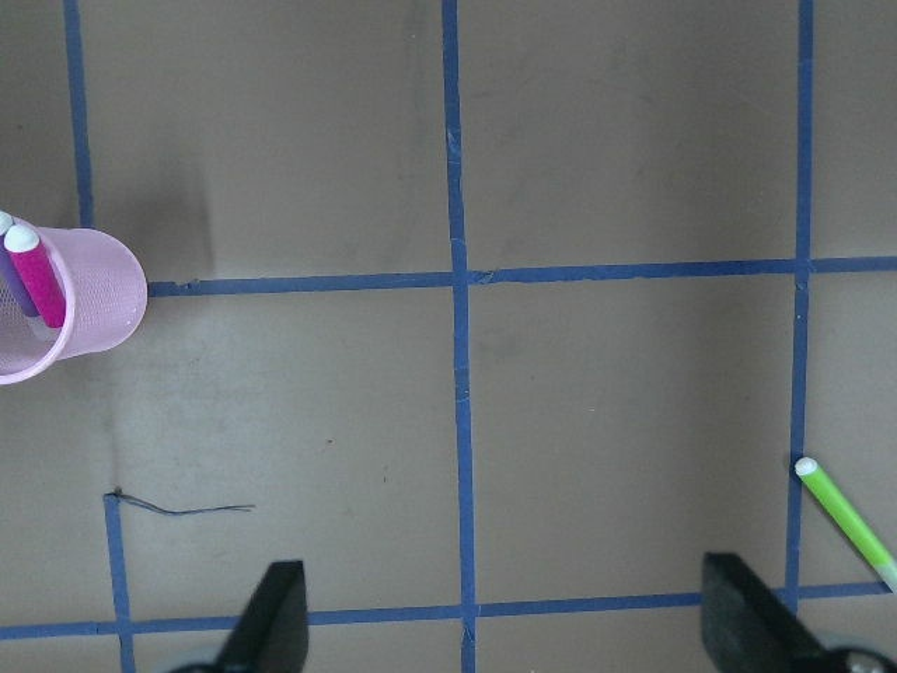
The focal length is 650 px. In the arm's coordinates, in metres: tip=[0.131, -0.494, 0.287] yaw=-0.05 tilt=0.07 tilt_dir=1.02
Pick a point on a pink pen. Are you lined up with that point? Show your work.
Pink pen: pixel (35, 281)
Going straight down, the gripper lands at: (455, 399)
Gap right in the picture: about -0.223 m
Gap up in the picture: about 0.083 m
Picture right, in the arm's axes = (cos(yaw), sin(yaw)) = (cos(-0.05), sin(-0.05)) = (0.999, -0.050)
Picture up, in the arm's axes = (-sin(yaw), cos(yaw)) = (0.050, 0.999)
Move = gap right * picture right + gap up * picture up = -0.223 * (0.999, -0.050) + 0.083 * (0.050, 0.999) = (-0.219, 0.094) m
Target = tip + move = (0.131, -0.494) + (-0.219, 0.094) = (-0.088, -0.400) m
Length of the move = sqrt((-0.219)^2 + 0.094^2) = 0.238 m
Lined up (within 0.02 m)? 0.238 >= 0.02, so no
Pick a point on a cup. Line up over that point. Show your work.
Cup: pixel (98, 300)
Going straight down, the gripper lands at: (455, 399)
Gap right in the picture: about -0.203 m
Gap up in the picture: about 0.072 m
Picture right, in the arm's axes = (cos(yaw), sin(yaw)) = (cos(-0.05), sin(-0.05)) = (0.999, -0.050)
Picture up, in the arm's axes = (-sin(yaw), cos(yaw)) = (0.050, 0.999)
Move = gap right * picture right + gap up * picture up = -0.203 * (0.999, -0.050) + 0.072 * (0.050, 0.999) = (-0.199, 0.082) m
Target = tip + move = (0.131, -0.494) + (-0.199, 0.082) = (-0.068, -0.412) m
Length of the move = sqrt((-0.199)^2 + 0.082^2) = 0.215 m
Lined up before moving (within 0.02 m)? 0.215 >= 0.02, so no
